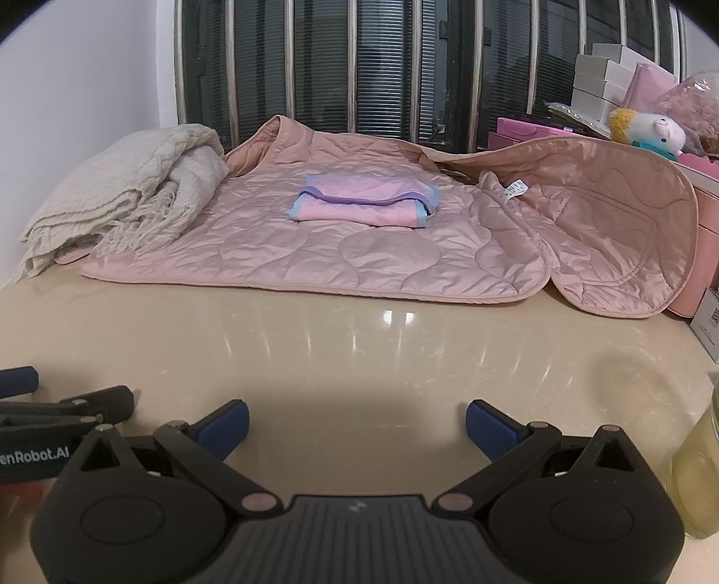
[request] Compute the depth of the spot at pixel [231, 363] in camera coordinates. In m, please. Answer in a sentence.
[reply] The spot at pixel [231, 363] sits 0.184 meters from the camera.
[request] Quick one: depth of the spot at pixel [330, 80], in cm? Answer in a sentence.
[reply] Seen from the camera, the spot at pixel [330, 80] lies at a depth of 57.4 centimeters.
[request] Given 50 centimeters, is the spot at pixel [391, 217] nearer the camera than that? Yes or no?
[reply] yes
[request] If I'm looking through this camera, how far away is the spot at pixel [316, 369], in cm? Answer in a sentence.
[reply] The range from the camera to the spot at pixel [316, 369] is 18.1 centimeters.
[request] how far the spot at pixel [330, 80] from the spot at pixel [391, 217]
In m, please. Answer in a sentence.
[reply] The spot at pixel [391, 217] lies at a distance from the spot at pixel [330, 80] of about 0.498 meters.
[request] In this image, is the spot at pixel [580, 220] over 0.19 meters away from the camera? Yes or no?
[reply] yes
